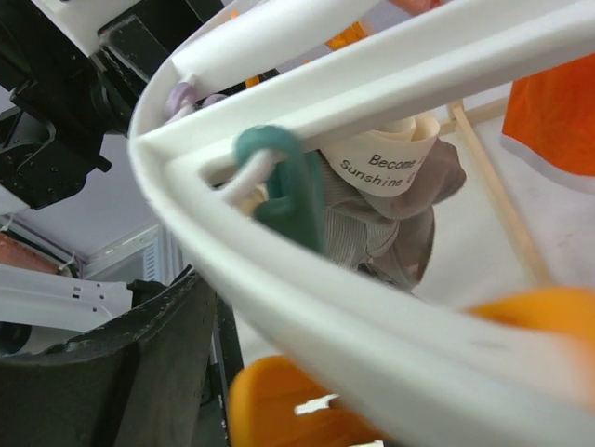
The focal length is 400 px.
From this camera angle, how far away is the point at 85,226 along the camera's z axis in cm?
80.7

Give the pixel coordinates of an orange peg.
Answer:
[288, 410]

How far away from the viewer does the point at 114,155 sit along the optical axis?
0.71m

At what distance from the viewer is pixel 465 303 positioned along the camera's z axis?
0.49 m

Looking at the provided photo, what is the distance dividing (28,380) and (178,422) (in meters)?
0.06

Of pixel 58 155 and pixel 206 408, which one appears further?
pixel 206 408

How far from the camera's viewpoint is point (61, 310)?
463 mm

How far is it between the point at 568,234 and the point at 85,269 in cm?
86.3

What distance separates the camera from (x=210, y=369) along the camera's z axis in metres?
0.59

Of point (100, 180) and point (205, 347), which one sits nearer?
point (205, 347)

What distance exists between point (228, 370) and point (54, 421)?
567 mm

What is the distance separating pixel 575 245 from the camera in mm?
481

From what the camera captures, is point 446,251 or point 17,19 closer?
point 17,19

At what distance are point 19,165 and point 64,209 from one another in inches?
21.07

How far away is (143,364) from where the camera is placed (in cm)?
7.4

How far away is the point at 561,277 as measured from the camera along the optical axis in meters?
0.47

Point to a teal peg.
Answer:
(288, 185)

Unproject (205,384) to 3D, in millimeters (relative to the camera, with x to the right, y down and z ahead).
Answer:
(-133, 233, 579)

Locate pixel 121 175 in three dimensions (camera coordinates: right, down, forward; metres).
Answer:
(-0.330, -0.090, 0.745)
